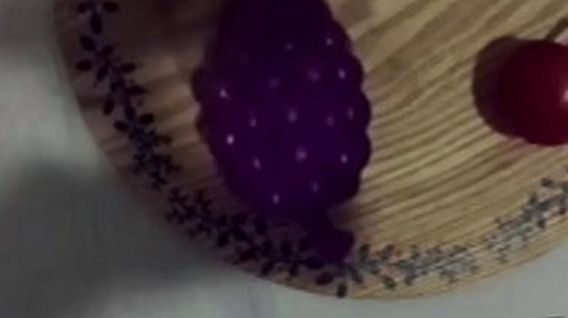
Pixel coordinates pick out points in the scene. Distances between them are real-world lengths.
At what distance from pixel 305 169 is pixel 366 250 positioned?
0.07 meters

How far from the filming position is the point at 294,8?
24.2 centimetres

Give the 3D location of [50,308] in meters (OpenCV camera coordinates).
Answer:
(-0.132, 0.081, 0.301)

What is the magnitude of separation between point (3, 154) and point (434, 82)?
228 millimetres

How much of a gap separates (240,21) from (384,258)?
13.8 centimetres

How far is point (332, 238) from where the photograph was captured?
0.29 metres

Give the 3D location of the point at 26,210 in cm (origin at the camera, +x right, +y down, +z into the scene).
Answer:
(-14.0, 2.6, 29.2)

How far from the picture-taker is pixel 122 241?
295 millimetres

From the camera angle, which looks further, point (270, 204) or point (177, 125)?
point (177, 125)

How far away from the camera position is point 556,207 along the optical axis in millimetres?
285

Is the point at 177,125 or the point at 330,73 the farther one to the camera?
the point at 177,125

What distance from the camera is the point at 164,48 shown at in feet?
0.91

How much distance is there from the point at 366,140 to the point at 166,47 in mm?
107

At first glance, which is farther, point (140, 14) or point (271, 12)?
point (140, 14)

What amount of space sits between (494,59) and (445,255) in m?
0.10

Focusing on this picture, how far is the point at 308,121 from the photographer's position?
9.51 inches

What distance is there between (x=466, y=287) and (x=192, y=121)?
16.5cm

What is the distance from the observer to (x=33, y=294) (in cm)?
30.0

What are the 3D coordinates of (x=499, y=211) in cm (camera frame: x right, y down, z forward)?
(11.1, 2.7, 28.7)

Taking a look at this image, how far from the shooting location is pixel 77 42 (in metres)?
0.27

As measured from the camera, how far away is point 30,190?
0.29 m
